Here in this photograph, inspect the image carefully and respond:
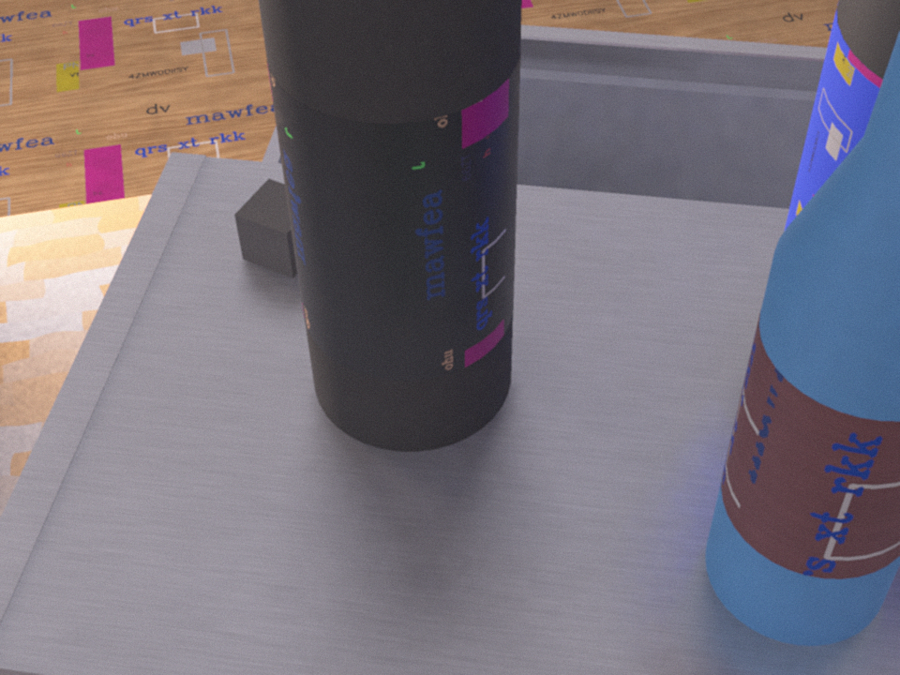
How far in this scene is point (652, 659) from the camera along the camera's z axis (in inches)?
16.30

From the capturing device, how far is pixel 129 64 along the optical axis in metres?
2.327

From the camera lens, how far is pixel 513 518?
0.451 metres

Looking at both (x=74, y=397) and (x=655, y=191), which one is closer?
(x=74, y=397)

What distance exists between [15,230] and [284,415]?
736mm

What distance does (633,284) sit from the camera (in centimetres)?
52.8

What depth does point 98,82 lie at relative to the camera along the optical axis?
2.291 meters

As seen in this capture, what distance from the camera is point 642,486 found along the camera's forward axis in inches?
18.11

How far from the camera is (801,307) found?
1.065ft

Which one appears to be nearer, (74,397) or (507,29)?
(507,29)

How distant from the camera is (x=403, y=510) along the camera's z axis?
1.491 ft

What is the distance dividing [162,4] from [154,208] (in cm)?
202.1

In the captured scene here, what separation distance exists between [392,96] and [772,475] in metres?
0.151

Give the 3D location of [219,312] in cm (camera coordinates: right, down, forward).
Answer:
(-9.3, -1.0, 52.1)

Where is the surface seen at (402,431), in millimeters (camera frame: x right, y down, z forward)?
(-17, 34, 463)

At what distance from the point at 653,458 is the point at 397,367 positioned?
0.102m

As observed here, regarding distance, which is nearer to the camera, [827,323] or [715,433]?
[827,323]
